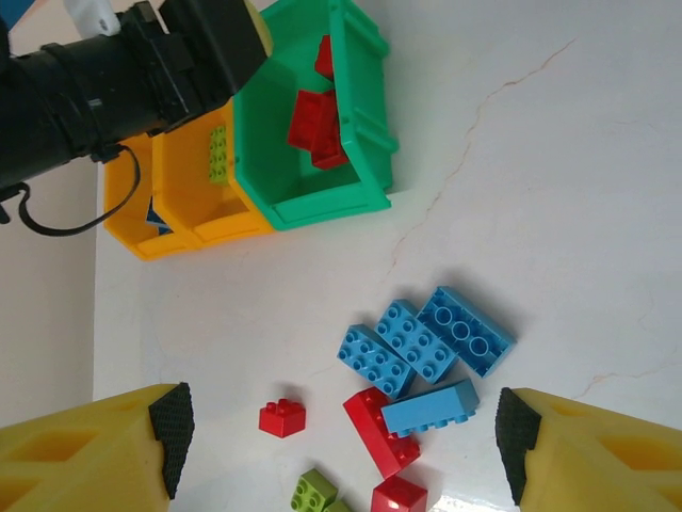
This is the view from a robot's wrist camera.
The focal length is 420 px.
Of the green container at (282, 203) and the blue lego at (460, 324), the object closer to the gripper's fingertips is the blue lego.
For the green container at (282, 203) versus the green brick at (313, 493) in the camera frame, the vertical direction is up.
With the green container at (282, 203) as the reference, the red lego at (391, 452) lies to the right in the picture.
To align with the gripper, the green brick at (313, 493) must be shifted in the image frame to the right.
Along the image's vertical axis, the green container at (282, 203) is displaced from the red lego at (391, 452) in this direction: up.
